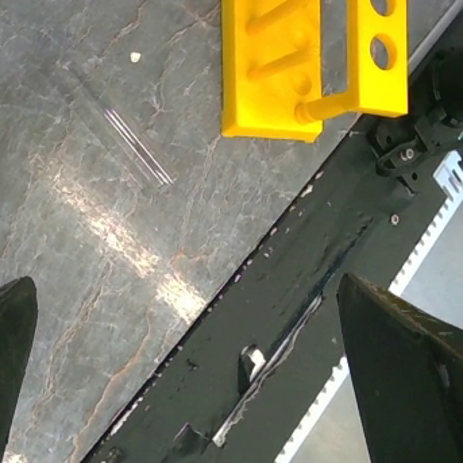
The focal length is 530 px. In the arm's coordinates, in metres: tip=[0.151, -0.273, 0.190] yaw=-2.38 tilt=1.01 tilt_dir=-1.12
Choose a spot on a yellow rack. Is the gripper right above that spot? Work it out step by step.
Yellow rack: pixel (313, 19)
Spot straight below the gripper: (55, 270)
Error right in the picture ≈ 0.178 m
Error up in the picture ≈ 0.178 m
Picture right, in the arm's axes = (cos(yaw), sin(yaw)) = (cos(-2.38), sin(-2.38)) = (-0.724, -0.690)
Picture up, in the arm's axes = (-sin(yaw), cos(yaw)) = (0.690, -0.724)
Move = error right · picture right + error up · picture up = 0.178 · (-0.724, -0.690) + 0.178 · (0.690, -0.724) = (-0.006, -0.252) m
New position = tip + move = (0.151, -0.273) + (-0.006, -0.252) = (0.145, -0.525) m
Distance to move = √((-0.006)² + (-0.252)²) = 0.252 m
Lined up (within 0.02 m)? 0.252 ≥ 0.02, so no
